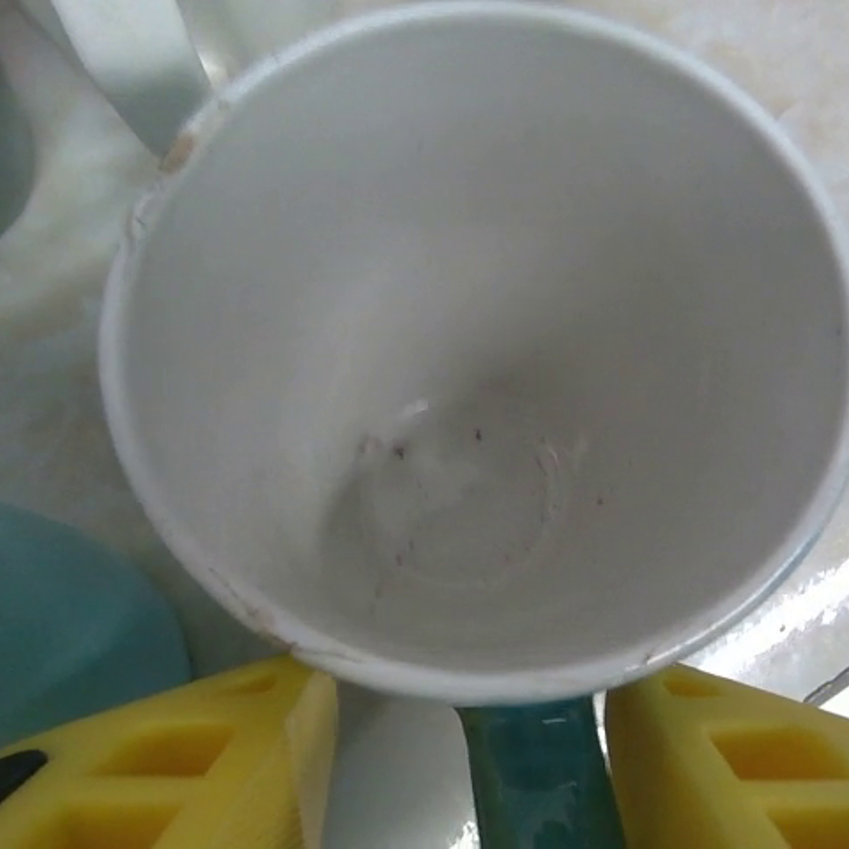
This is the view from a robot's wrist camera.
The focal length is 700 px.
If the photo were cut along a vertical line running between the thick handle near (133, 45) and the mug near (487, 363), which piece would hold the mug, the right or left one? right
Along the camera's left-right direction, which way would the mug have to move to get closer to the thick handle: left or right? left
